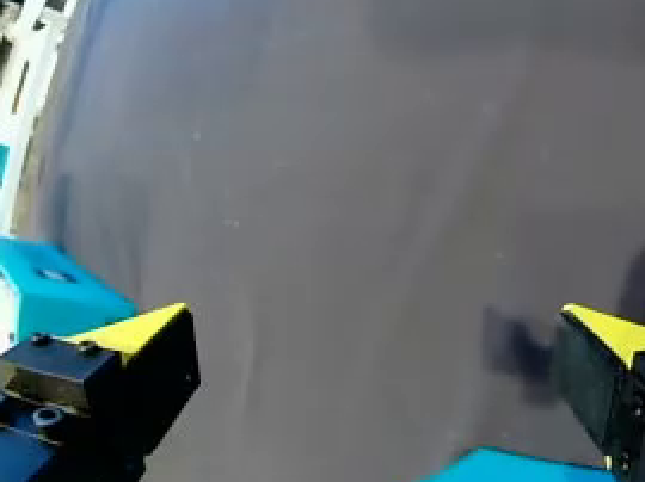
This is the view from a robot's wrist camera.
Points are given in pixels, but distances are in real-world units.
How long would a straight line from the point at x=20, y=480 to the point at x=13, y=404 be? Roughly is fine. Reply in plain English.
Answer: The direct distance between the point at x=20, y=480 and the point at x=13, y=404 works out to 2 cm.
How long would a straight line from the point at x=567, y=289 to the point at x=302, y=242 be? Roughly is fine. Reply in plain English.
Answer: The direct distance between the point at x=567, y=289 and the point at x=302, y=242 works out to 20 cm.
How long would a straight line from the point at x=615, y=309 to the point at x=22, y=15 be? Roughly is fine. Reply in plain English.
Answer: The direct distance between the point at x=615, y=309 and the point at x=22, y=15 works out to 431 cm.
